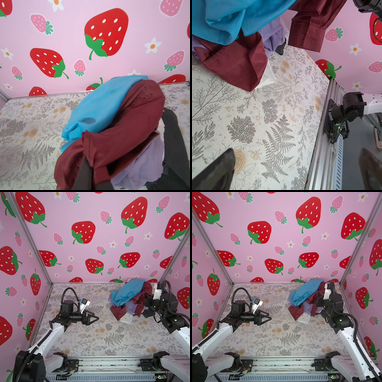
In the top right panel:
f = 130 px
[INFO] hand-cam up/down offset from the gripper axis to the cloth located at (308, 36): 4 cm up.
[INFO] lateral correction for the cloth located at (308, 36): Right.
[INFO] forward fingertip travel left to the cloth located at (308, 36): 24 cm.
